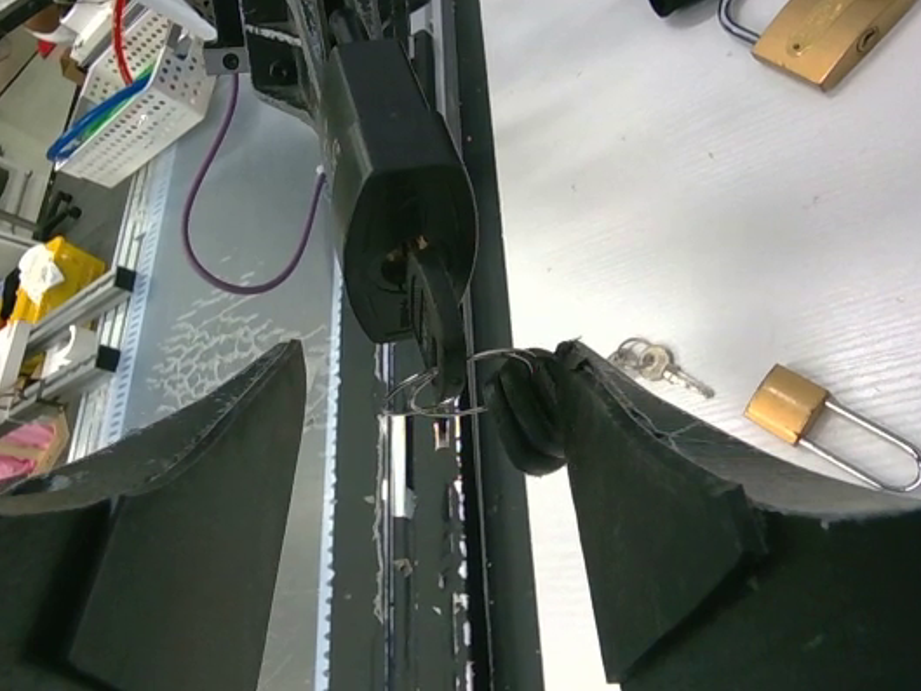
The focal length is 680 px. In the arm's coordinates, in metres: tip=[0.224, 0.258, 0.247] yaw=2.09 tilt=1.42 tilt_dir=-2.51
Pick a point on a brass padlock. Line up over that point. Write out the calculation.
Brass padlock: at (850, 4)
Spot straight below the gripper: (430, 353)
Error right in the image: about 0.108 m
Error up in the image: about 0.235 m
Image right, in the arm's axes = (cos(yaw), sin(yaw)) = (cos(2.09), sin(2.09)) = (-0.496, 0.868)
Image up, in the arm's axes = (-sin(yaw), cos(yaw)) = (-0.868, -0.496)
Move = error right * image right + error up * image up = 0.108 * (-0.496, 0.868) + 0.235 * (-0.868, -0.496) = (-0.258, -0.023) m
Target = tip + move = (0.224, 0.258) + (-0.258, -0.023) = (-0.034, 0.235) m
Length of the move = sqrt((-0.258)^2 + (-0.023)^2) = 0.259 m
Lined up to begin with (within 0.02 m)? 0.259 >= 0.02, so no
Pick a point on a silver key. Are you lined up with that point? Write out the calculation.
Silver key: at (657, 366)
Spot straight below the gripper: (430, 353)
Error right in the image: about -0.033 m (measured parallel to the ground, though from here the point appears right of the landing spot)
Error up in the image: about 0.074 m
Image right, in the arm's axes = (cos(yaw), sin(yaw)) = (cos(2.09), sin(2.09)) = (-0.496, 0.868)
Image up, in the arm's axes = (-sin(yaw), cos(yaw)) = (-0.868, -0.496)
Move = error right * image right + error up * image up = -0.033 * (-0.496, 0.868) + 0.074 * (-0.868, -0.496) = (-0.048, -0.065) m
Target = tip + move = (0.224, 0.258) + (-0.048, -0.065) = (0.176, 0.193) m
Length of the move = sqrt((-0.048)^2 + (-0.065)^2) = 0.081 m
Lined up (within 0.02 m)? 0.081 >= 0.02, so no
